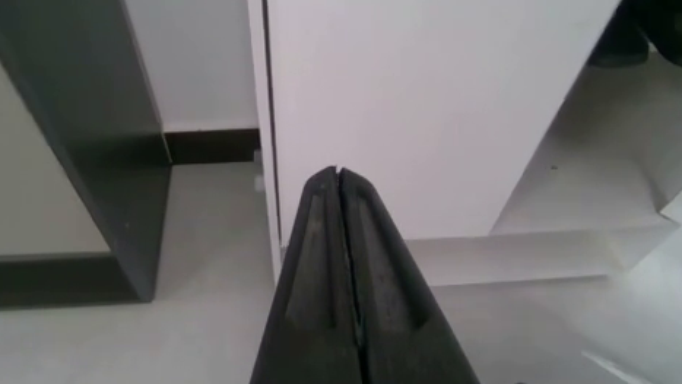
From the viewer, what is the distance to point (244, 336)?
23.34 inches

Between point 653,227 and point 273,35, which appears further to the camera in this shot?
point 653,227

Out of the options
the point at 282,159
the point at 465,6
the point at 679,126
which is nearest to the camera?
the point at 465,6

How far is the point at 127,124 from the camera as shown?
1.803 feet

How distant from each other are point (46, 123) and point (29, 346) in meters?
0.352

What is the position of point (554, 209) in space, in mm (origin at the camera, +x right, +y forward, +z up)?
(246, 577, -21)

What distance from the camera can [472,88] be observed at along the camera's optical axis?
0.388m

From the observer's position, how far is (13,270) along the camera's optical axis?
1.915 feet

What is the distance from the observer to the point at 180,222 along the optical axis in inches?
27.18

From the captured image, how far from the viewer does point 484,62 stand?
370 millimetres

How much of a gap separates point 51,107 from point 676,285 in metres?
0.782

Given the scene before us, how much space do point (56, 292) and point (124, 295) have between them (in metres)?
0.088

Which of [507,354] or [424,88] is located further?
[507,354]

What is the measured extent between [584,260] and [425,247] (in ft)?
0.701

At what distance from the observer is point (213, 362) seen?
57.0cm

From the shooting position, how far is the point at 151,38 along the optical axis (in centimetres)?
59.2

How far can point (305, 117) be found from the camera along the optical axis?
394mm

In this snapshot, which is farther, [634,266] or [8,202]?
[634,266]

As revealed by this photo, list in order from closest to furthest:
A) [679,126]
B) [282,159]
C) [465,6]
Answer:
1. [465,6]
2. [282,159]
3. [679,126]

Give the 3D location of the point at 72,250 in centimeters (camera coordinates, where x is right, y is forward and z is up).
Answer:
(-29.0, 49.0, -6.3)

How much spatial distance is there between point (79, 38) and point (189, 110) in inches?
10.28

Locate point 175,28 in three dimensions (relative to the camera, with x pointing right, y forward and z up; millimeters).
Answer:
(-207, 586, 205)

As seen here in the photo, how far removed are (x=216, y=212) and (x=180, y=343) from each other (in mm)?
204
